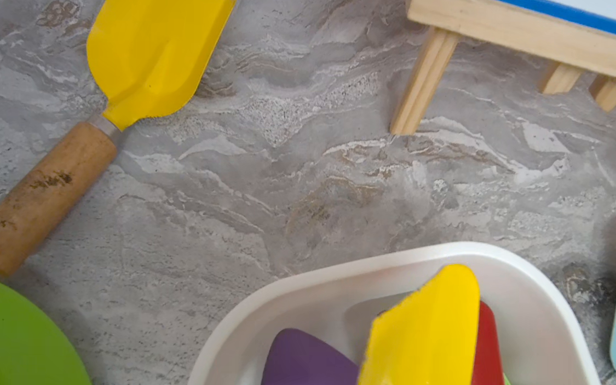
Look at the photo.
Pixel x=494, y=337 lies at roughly 6.6 inches from the camera.
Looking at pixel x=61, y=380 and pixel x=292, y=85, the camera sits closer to pixel x=61, y=380.
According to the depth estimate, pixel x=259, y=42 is 10.3 inches from the camera.
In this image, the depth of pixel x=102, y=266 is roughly 8.1 inches.
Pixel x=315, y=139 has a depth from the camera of 9.4 inches.
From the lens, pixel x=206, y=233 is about 8.4 inches away.
